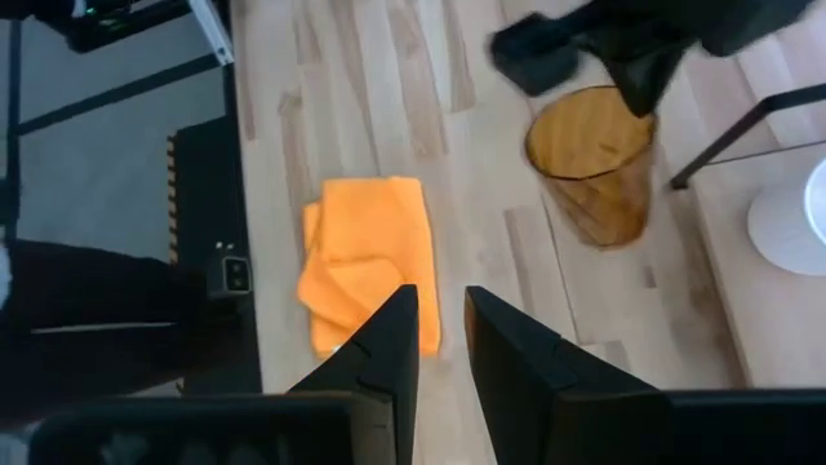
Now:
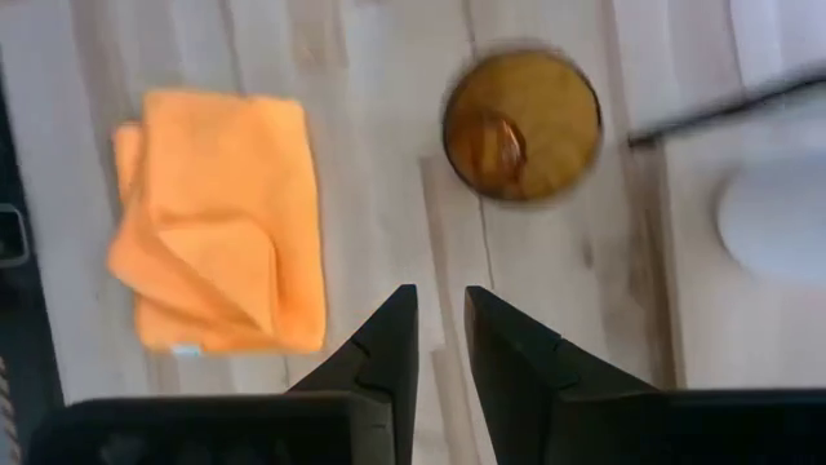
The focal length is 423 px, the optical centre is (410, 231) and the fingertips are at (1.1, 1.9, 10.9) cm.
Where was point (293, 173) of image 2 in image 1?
[414, 225]
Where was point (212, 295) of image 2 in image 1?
[361, 312]
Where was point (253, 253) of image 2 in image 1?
[388, 282]
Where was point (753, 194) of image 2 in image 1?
[774, 209]
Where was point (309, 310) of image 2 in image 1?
[428, 323]
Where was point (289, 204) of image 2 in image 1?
[412, 247]
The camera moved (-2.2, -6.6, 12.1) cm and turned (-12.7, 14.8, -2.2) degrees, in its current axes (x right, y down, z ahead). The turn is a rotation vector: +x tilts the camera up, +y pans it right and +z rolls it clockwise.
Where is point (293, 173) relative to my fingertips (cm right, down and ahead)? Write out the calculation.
Match in image 1: (414, 225)
Lens distortion: small
With the camera's turn undone = (414, 225) rotated by (12.7, -14.8, 2.2) degrees = (303, 125)
Parallax in y = 125 − 173 = -48 px
Pixels from centre = 125 − 231 = -106 px
Depth = (focal length × move down − pixels from centre × move ahead) / parallax = (423 × (-6.6) − (-106) × 12.1) / (-48) = (-2791.8 − (-1282.6)) / (-48) = -1509.2 / (-48) = 31.4 cm
Right of the camera = (x − centre x) × depth / focal length = (293 − 410) × 31.4 / 423 = -8.7 cm
Down from the camera = (y − centre y) × depth / focal length = (173 − 231) × 31.4 / 423 = -4.3 cm
Offset = (right, down, depth) − fingertips = (-8.7, -4.3, 31.4) − (1.1, 1.9, 10.9) = (-9.8, -6.2, 20.5) cm
Is that point where the fingertips would close? no
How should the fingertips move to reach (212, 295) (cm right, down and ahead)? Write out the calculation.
Match in image 1: (361, 312)
Lens distortion: small
With the camera's turn undone = (361, 312) rotated by (12.7, -14.8, 2.2) degrees = (244, 215)
Parallax in y = 215 − 295 = -80 px
Pixels from centre = 215 − 231 = -16 px
Depth = (focal length × move down − pixels from centre × move ahead) / parallax = (423 × (-6.6) − (-16) × 12.1) / (-80) = (-2791.8 − (-193.6)) / (-80) = -2598.2 / (-80) = 32.5 cm
Right of the camera ≈ -15.4 cm
Down from the camera ≈ 4.9 cm
Offset = (right, down, depth) − fingertips = (-15.4, 4.9, 32.5) − (1.1, 1.9, 10.9) = (-16.5, 3.0, 21.6) cm
Is that point where the fingertips would close? no
